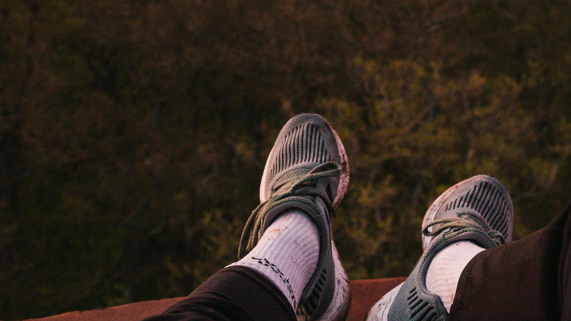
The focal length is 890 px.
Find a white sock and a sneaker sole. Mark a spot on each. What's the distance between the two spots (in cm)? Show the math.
White sock: at (286, 255), depth ~ 84.3 cm
Sneaker sole: at (334, 308), depth ~ 92.9 cm
Gap across the image ~ 8.0 cm
Depth gap = 92.9 - 84.3 = 8.6 cm
Distance = sqrt(gap across the image**2 + depth gap**2) = sqrt(8.0**2 + 8.6**2) = 11.7 cm
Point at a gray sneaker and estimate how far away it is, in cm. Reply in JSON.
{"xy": [313, 195], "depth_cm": 99.8}
